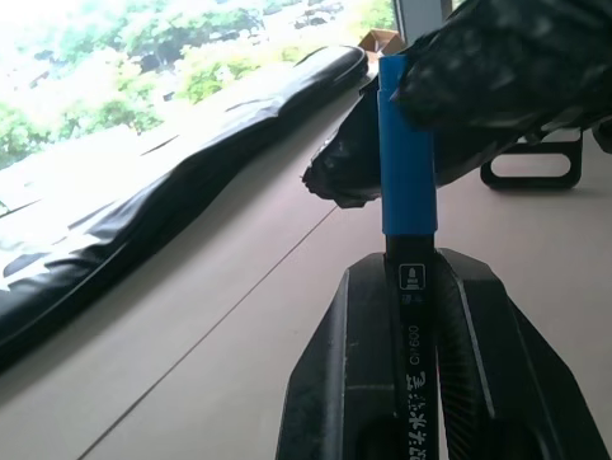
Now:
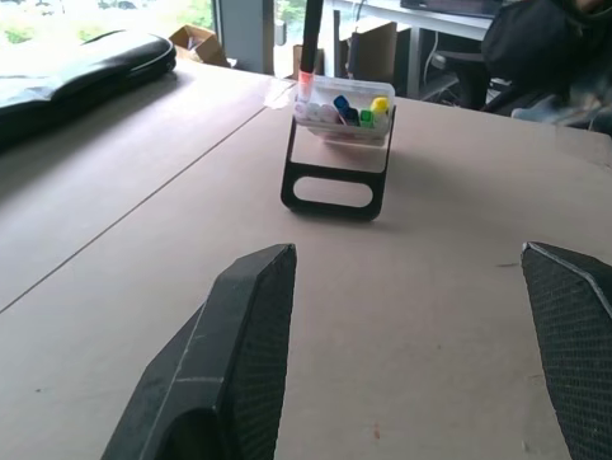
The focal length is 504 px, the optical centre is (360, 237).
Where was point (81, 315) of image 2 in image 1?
[322, 281]
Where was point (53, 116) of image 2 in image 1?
[280, 129]
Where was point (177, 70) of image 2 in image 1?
[369, 74]
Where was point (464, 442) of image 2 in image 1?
out of view
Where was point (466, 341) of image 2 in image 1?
out of view
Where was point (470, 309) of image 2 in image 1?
out of view
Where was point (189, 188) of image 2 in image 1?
hidden
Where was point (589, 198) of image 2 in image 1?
out of view
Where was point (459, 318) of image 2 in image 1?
out of view
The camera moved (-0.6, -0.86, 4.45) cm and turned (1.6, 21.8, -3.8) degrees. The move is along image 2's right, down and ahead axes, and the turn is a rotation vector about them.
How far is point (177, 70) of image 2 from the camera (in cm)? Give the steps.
Same point in image 1: (369, 74)
Lens distortion: small
With the camera's turn undone = (369, 74) rotated by (-1.6, -21.8, 3.8) degrees = (181, 74)
Disparity in x = 181 - 177 = 4 px, too small to triangulate
Estimated depth ~ 62.9 cm
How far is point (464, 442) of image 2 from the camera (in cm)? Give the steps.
Same point in image 1: out of view, so can't triangulate
Estimated depth ~ 22.7 cm
